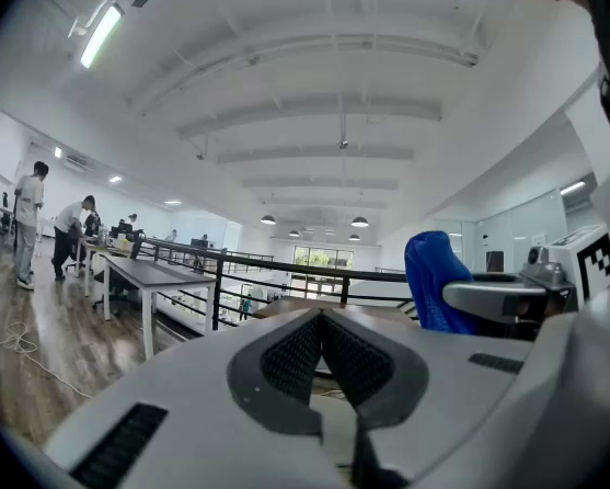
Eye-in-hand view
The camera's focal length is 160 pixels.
depth to point column 376, row 99: 6.3 ft
point column 376, row 99 to point column 305, row 317 straight line: 10.3 ft
depth offset point column 280, row 243 relative to point column 287, row 107: 14.6 ft
nearest pick (point column 333, row 133, point column 305, row 317): point column 305, row 317
